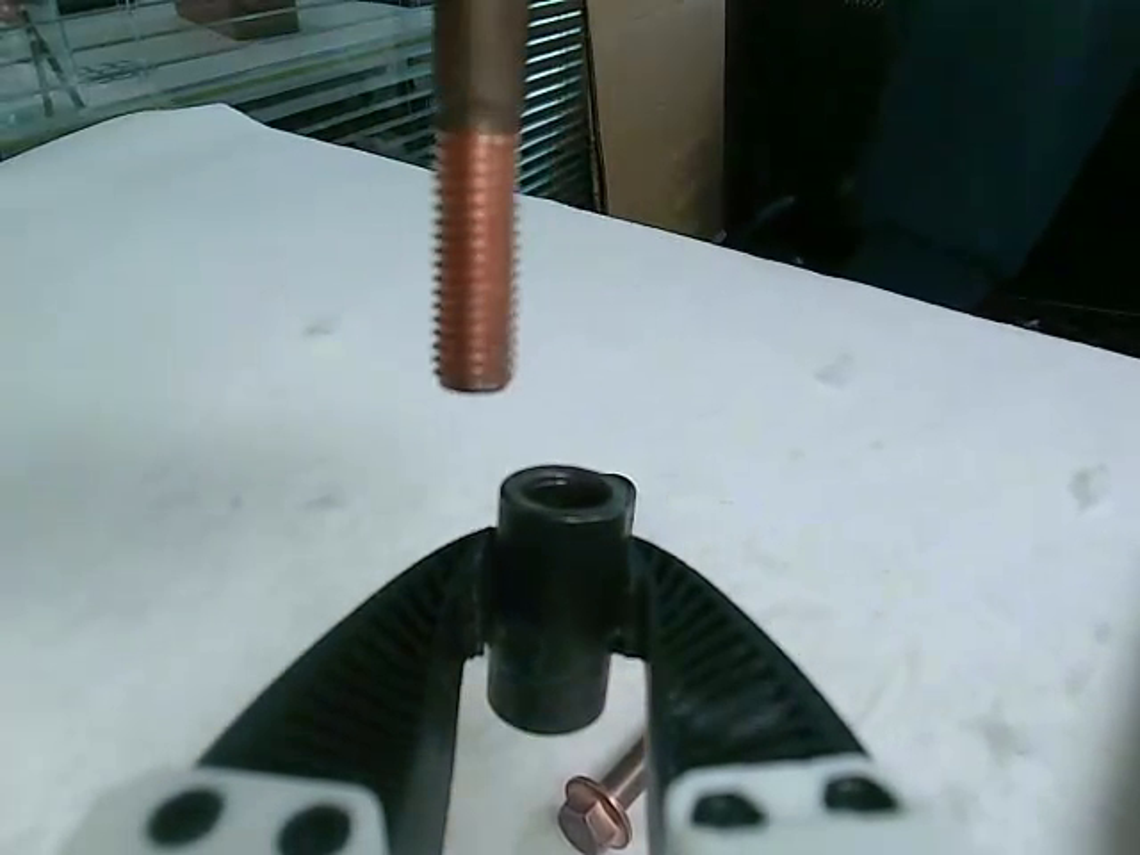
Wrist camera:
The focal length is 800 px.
<question>In a re-render with exponential distance fog, which would show stronger contrast, the spare bolt near (599, 809) or the upright black sleeve near (558, 597)?
A. the spare bolt
B. the upright black sleeve</question>
<answer>B. the upright black sleeve</answer>
<question>If the two objects were slid sideways until they lined up along the camera's line of sight, which would block the other from view, the spare bolt near (599, 809) or the upright black sleeve near (558, 597)?
A. the upright black sleeve
B. the spare bolt</question>
<answer>A. the upright black sleeve</answer>
